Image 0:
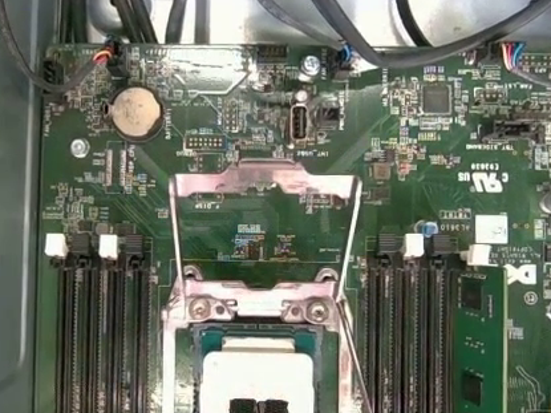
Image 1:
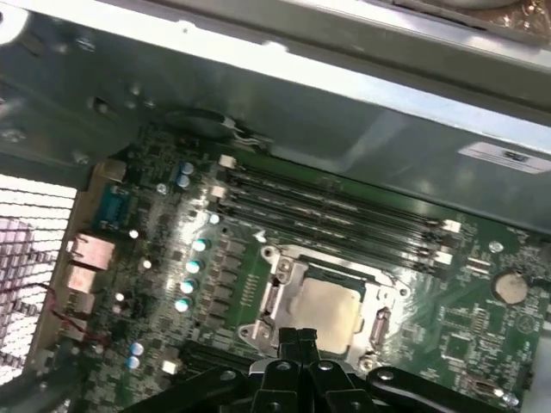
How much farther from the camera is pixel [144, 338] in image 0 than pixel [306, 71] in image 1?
12.3cm
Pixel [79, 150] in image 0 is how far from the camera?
about 21.0cm
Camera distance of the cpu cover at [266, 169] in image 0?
about 21.3cm
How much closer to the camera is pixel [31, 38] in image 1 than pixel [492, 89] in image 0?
12.6cm
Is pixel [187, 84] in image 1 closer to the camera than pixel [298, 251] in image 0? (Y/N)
Y
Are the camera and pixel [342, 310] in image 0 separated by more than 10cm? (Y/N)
Y
